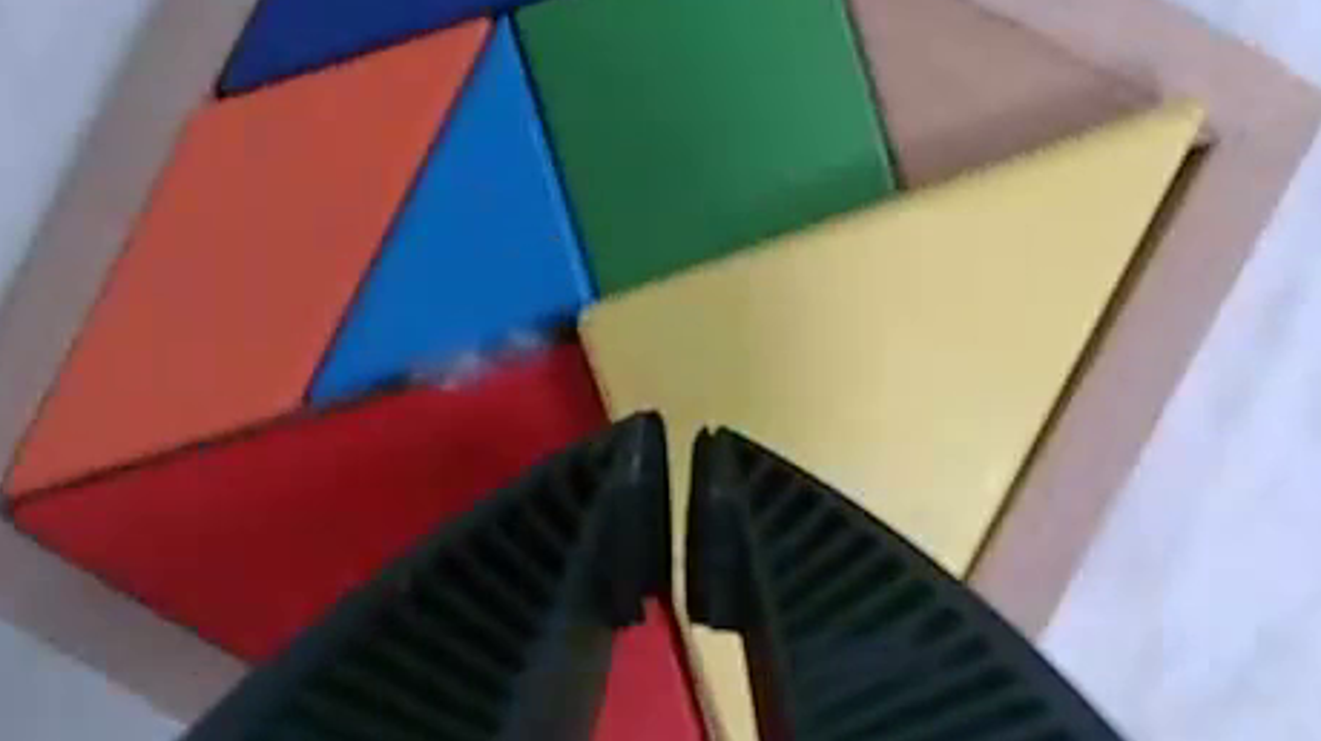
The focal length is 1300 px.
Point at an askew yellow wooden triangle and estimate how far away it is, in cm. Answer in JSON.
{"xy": [934, 348], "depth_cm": 14.5}
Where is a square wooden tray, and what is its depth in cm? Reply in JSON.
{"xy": [963, 73], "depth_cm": 14.5}
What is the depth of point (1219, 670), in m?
0.157
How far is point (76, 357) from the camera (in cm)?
14.7
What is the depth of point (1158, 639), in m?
0.157
